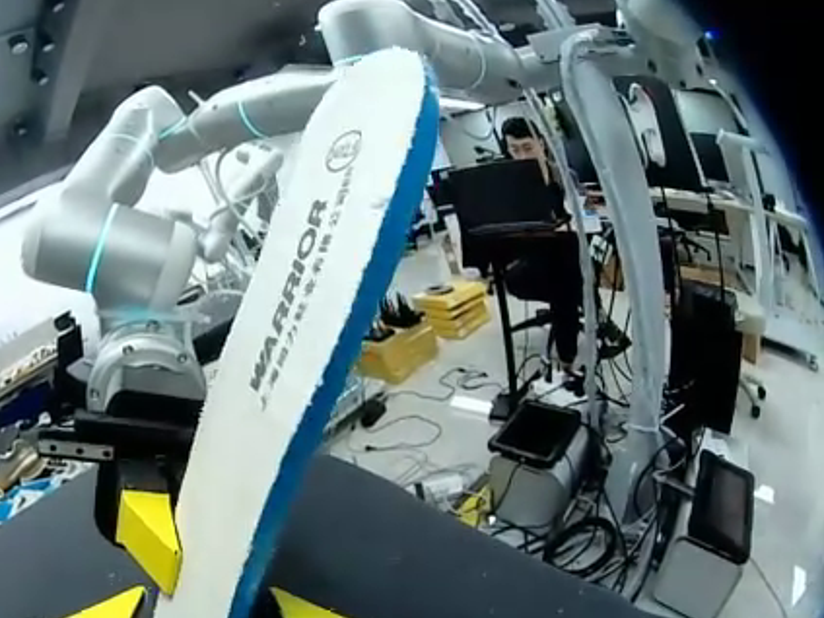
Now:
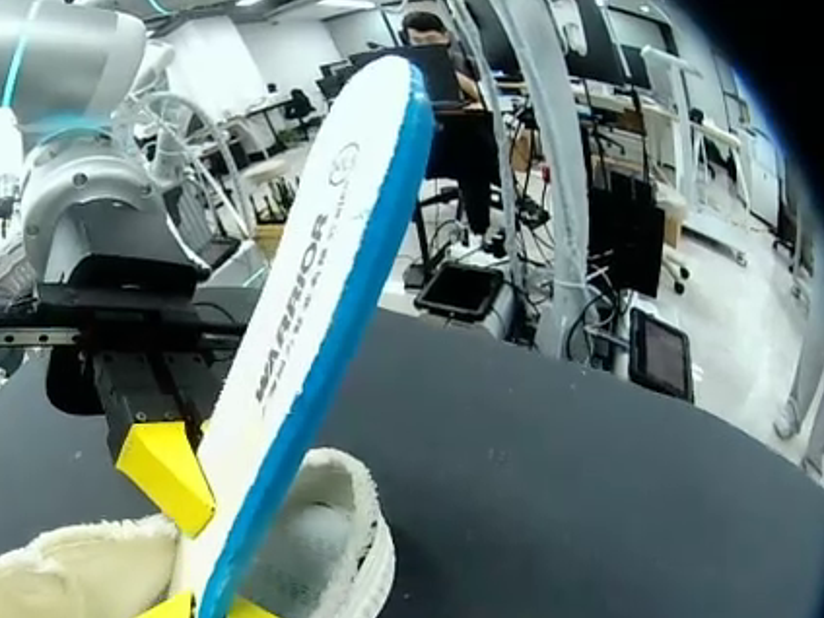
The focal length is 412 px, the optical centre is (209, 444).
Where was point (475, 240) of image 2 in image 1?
[558, 376]
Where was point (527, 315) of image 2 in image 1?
[600, 458]
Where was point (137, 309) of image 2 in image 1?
moved
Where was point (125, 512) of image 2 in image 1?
out of view
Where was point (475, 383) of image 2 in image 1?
[460, 594]
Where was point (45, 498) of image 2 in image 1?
[75, 603]
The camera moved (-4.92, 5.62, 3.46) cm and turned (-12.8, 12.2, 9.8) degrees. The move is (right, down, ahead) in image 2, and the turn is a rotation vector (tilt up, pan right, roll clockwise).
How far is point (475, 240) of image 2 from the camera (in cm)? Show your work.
Same point in image 1: (558, 376)
Lens distortion: too large to triangulate
Depth by eye ≈ 95.0 cm
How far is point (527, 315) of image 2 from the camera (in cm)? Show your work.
Same point in image 1: (600, 458)
Lens distortion: too large to triangulate
Depth by eye ≈ 87.8 cm
